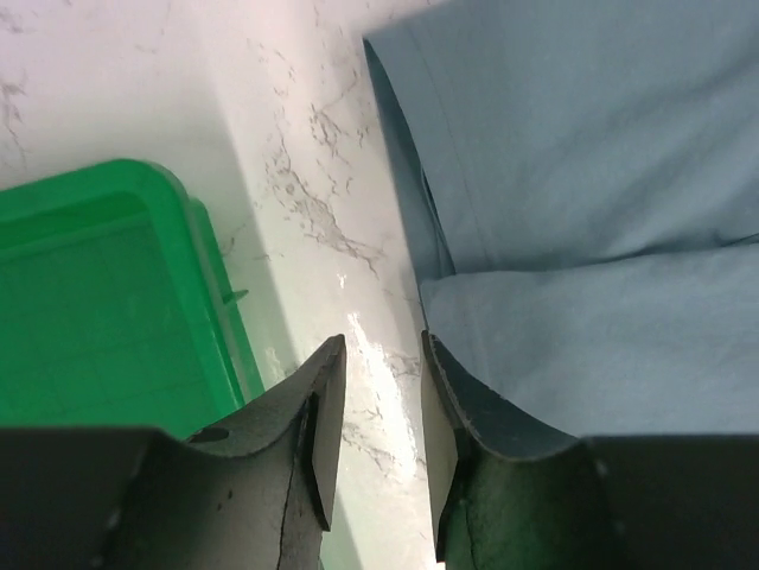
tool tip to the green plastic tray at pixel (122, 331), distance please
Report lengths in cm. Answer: 15.8 centimeters
